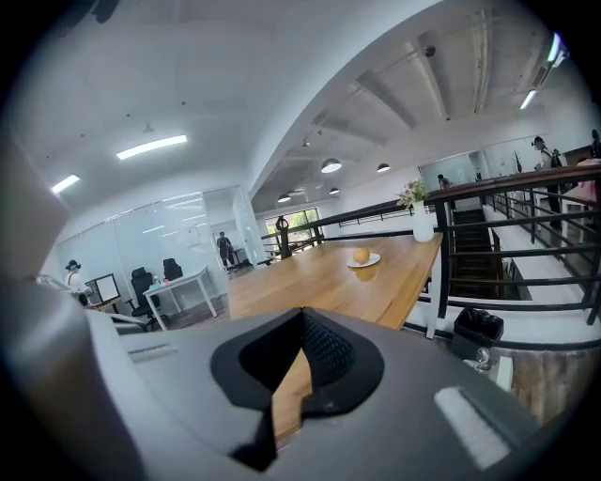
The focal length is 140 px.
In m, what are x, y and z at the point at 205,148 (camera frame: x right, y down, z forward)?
(-2.359, -2.164, 2.659)

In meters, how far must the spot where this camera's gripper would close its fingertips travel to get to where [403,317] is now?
0.300

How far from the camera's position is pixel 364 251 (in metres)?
0.590

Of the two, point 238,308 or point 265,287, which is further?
point 265,287

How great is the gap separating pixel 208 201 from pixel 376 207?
4.085 metres

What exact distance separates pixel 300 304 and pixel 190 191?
359.5 centimetres

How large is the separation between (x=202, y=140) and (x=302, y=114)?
2672mm

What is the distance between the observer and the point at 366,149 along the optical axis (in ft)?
16.201

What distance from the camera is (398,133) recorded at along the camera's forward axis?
3984 millimetres

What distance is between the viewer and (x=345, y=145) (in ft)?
14.429

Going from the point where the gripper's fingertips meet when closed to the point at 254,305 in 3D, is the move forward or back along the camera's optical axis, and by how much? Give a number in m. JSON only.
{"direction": "forward", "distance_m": 0.401}

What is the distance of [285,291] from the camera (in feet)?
1.865

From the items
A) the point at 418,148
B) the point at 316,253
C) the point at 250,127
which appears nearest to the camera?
the point at 316,253

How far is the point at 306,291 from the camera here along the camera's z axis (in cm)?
51.8

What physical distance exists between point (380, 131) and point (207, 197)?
5.838 m

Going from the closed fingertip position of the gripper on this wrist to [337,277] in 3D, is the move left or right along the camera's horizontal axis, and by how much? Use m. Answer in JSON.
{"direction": "right", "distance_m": 0.145}

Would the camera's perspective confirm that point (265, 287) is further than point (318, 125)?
No

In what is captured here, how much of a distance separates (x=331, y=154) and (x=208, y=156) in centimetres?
418.6

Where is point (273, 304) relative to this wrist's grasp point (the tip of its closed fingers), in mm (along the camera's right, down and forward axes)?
(-103, 187, 379)

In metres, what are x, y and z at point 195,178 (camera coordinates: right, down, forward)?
(-2.488, -1.412, 2.664)

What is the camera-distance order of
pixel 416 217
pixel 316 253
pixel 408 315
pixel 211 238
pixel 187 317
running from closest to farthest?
1. pixel 408 315
2. pixel 416 217
3. pixel 316 253
4. pixel 187 317
5. pixel 211 238

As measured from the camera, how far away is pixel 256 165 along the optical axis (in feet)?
8.740

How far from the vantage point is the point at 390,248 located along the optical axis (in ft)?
2.229

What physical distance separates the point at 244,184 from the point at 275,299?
11.455 ft

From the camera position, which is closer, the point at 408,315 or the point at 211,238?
the point at 408,315

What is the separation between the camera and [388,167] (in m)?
4.479

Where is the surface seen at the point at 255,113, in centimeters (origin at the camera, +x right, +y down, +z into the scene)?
(-88.7, -233.7, 204.7)
